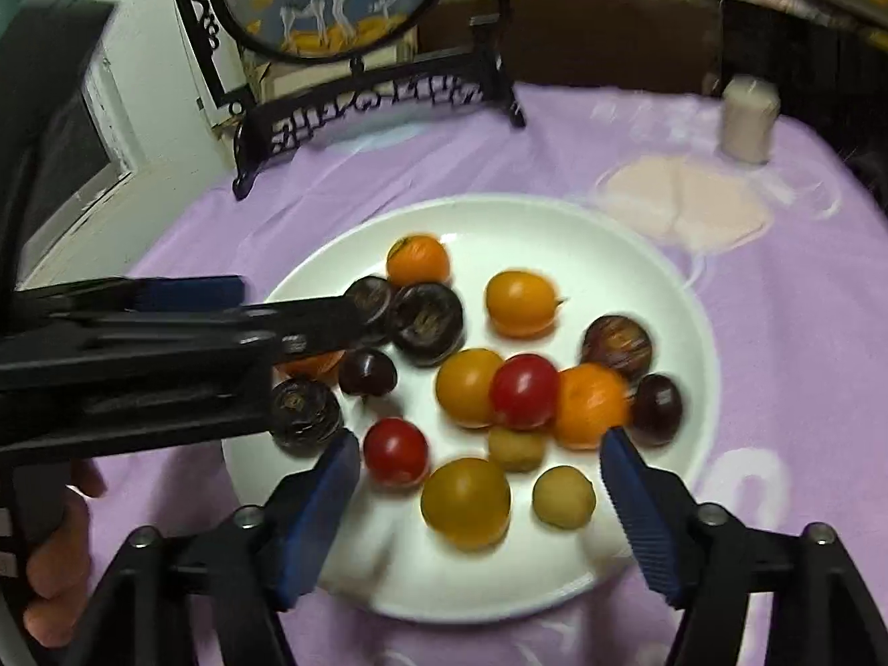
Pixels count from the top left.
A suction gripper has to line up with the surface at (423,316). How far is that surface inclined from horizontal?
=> 38°.
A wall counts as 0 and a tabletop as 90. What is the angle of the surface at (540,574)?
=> 41°.
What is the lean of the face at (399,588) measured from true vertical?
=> 34°.
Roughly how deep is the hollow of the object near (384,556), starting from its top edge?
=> 1.1 inches.
